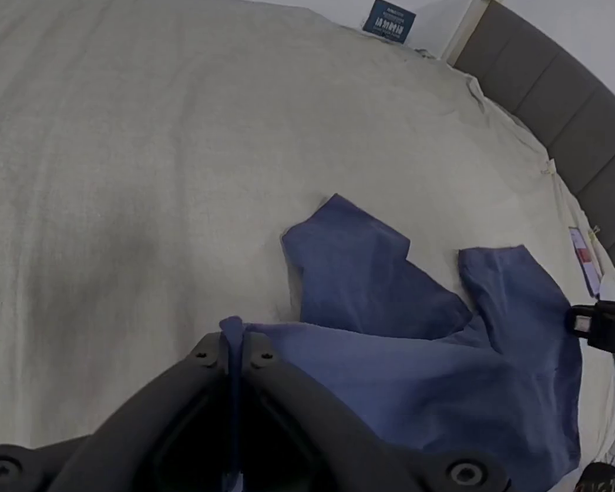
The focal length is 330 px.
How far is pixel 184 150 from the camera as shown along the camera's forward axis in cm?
30.4

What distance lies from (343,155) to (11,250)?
371mm

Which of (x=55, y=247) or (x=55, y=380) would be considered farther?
(x=55, y=247)

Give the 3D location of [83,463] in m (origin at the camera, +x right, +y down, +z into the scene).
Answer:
(-0.039, 0.044, 0.045)

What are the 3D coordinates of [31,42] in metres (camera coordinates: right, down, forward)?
(-0.386, -0.283, 0.294)

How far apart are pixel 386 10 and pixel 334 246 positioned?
37.23 inches

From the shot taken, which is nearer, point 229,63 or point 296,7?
point 229,63

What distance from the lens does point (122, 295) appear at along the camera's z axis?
21.0cm

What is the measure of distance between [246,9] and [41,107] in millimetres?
579

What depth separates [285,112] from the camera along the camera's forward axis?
41.4cm

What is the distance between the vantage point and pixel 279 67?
488 mm

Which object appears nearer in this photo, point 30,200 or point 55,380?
point 55,380

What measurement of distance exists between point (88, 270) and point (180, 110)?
216 millimetres

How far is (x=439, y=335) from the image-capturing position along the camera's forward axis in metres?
0.314

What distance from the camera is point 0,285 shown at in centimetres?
16.5

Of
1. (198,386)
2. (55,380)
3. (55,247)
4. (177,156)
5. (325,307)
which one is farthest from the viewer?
(177,156)

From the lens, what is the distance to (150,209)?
0.253 meters

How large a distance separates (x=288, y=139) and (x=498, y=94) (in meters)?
0.847

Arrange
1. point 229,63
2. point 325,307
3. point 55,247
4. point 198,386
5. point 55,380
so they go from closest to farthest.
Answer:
point 198,386
point 55,380
point 55,247
point 325,307
point 229,63

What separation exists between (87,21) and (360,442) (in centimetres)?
63.2

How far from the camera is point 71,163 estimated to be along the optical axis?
238 mm

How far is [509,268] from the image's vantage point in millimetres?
427

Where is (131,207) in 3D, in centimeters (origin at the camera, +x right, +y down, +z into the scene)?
(-14.4, -2.9, 24.7)
